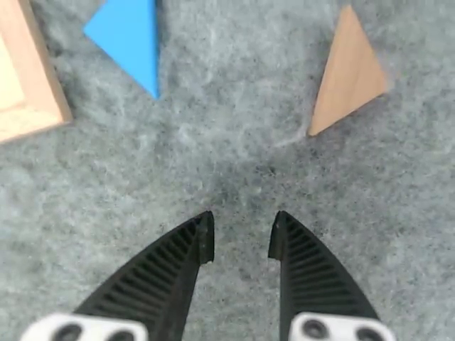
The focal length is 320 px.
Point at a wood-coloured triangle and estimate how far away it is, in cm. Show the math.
Location: (348, 71)
Edge pixels: (325, 68), (388, 86)
Size in the image = √((388 − 325)² + (86 − 68)²) = 66 px
True size ≈ 2.5 cm
Depth = focal length × true size / size in the image = 320 × 2.5 / 66 = 12.1 cm
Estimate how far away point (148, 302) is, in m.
0.08
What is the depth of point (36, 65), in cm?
11.6
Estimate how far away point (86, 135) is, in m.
0.13
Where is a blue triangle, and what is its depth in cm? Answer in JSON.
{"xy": [131, 39], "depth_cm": 11.6}
